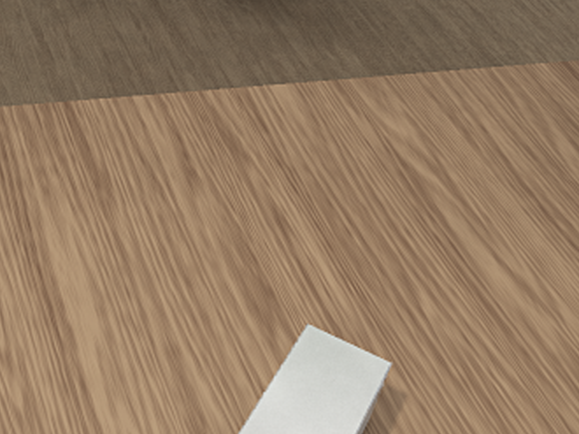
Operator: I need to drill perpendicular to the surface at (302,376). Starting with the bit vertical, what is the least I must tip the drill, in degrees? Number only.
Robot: 0
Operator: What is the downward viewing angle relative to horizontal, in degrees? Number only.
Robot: 41
